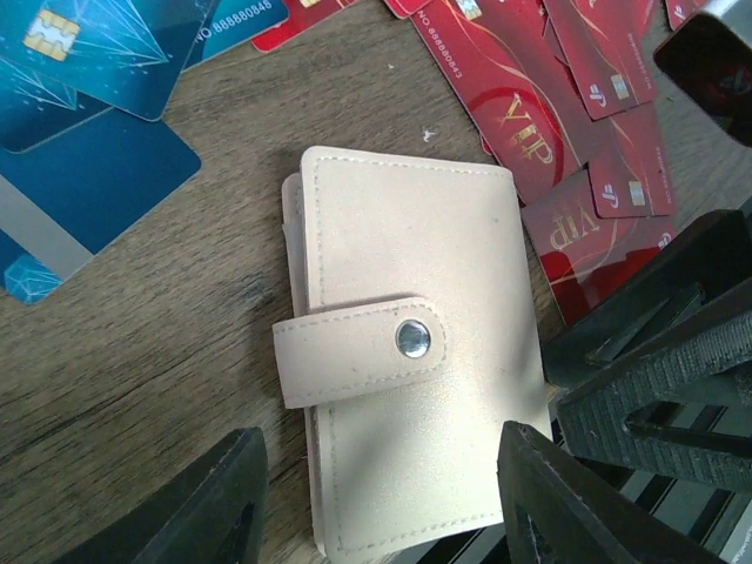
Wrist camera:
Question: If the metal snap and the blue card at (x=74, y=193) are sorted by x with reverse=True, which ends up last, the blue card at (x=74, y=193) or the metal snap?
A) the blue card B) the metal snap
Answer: A)

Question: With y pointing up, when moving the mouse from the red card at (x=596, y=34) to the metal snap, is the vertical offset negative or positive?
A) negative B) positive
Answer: A)

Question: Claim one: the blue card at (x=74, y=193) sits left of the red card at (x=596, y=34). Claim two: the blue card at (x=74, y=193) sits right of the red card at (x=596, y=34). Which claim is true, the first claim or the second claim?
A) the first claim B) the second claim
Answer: A)

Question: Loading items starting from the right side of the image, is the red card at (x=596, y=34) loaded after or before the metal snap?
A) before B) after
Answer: A)

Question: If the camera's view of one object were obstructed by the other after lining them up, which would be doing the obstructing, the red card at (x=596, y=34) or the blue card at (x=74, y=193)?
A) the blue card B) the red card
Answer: A)

